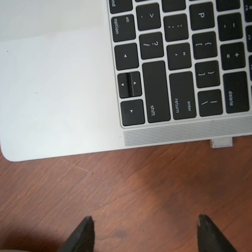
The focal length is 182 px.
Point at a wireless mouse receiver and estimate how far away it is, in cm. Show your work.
Pixel: (222, 143)
Edge pixels: (210, 143), (232, 141)
Apparent size = √((232 - 210)² + (143 - 141)²) = 22 px
Actual size ≈ 1.7 cm
Distance from the camera = focal length · actual size / apparent size = 182 · 1.7 / 22 = 14.1 cm
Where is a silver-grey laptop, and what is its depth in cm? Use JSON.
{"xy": [54, 82], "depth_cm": 14.0}
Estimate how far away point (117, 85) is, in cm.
13.8
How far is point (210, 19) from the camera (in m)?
0.131
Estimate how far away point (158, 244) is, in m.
0.145
